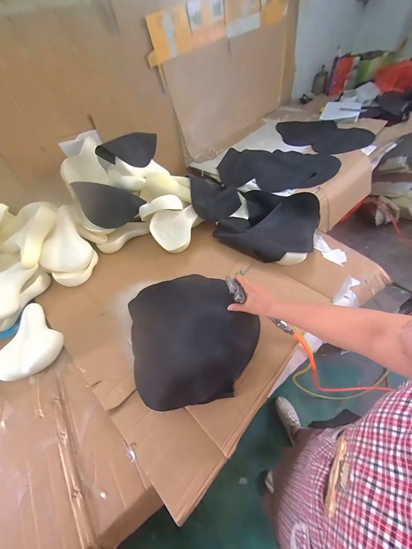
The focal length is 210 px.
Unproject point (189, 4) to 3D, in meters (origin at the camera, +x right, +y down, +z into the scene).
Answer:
(-0.073, -1.183, 0.912)

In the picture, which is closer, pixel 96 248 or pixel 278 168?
pixel 96 248

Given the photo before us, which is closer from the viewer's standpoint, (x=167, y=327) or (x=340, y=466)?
(x=340, y=466)

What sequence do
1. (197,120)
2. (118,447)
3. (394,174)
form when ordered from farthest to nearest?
(394,174), (197,120), (118,447)

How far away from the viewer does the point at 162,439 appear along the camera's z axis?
0.54 m

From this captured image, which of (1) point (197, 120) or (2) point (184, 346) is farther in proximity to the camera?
(1) point (197, 120)

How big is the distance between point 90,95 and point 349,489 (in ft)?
4.56

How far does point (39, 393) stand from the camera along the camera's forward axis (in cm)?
62.2

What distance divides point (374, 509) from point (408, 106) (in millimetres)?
1858

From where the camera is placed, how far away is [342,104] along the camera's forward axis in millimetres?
1314

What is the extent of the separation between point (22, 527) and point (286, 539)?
1.915ft

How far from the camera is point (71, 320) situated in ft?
2.43

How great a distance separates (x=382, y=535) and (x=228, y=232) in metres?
0.79

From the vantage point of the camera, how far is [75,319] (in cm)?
74.1

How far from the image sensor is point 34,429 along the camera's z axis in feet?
1.84

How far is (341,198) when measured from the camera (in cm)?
114.8

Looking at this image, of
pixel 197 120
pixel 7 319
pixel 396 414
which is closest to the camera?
pixel 396 414

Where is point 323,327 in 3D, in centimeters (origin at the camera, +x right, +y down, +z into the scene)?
(23.8, 10.9, 42.3)

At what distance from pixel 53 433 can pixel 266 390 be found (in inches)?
22.83

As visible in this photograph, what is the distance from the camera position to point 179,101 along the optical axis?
3.768 feet

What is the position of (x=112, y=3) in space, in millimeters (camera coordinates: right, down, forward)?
(-352, -1023, 786)

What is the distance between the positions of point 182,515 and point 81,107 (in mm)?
1415

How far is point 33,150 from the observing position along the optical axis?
88.5 centimetres
